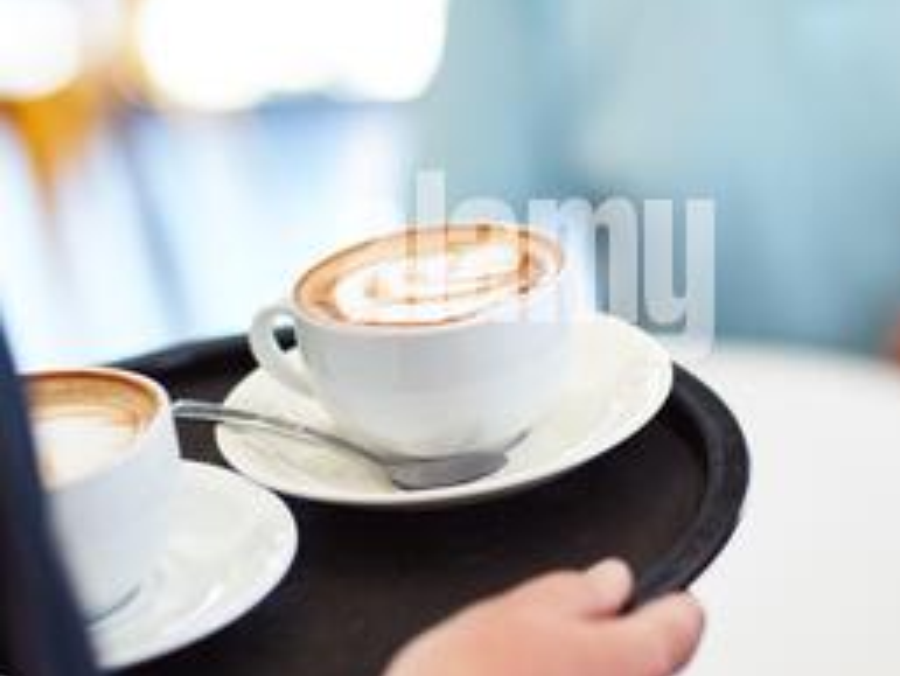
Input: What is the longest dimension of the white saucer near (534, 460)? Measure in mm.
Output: 155 mm
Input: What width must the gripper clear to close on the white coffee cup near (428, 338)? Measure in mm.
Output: 108 mm
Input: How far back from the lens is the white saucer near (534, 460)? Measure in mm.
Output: 1111 mm
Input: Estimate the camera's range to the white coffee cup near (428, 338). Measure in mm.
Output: 1072 mm
